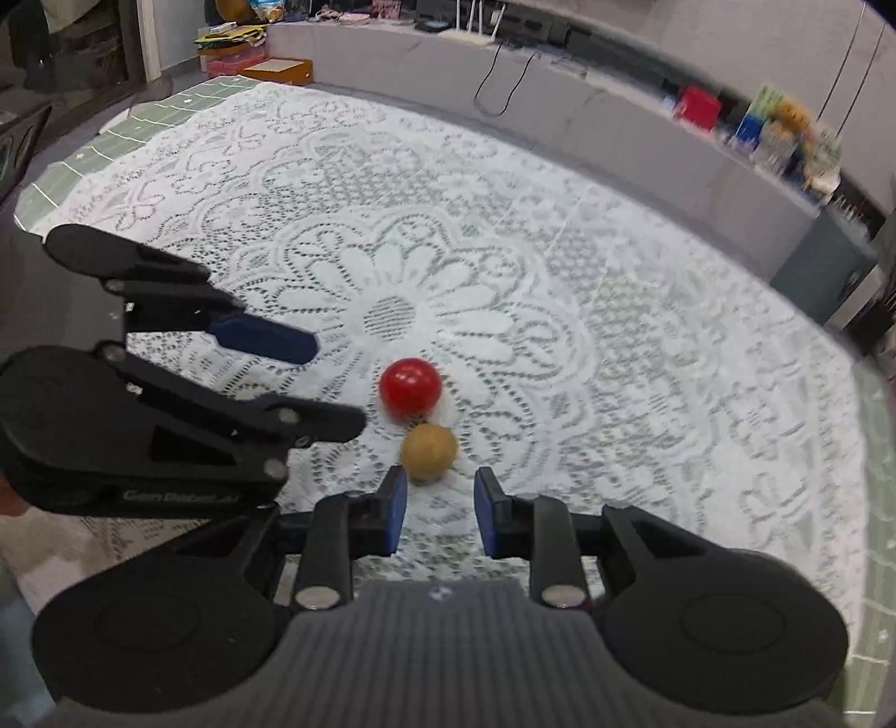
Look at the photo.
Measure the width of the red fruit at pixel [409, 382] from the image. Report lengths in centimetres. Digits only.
3.1
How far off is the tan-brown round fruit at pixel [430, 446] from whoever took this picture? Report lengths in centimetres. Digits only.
18.9
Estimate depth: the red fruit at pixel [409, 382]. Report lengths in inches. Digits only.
8.1
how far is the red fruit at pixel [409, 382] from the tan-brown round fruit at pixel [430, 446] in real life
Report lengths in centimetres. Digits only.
3.4
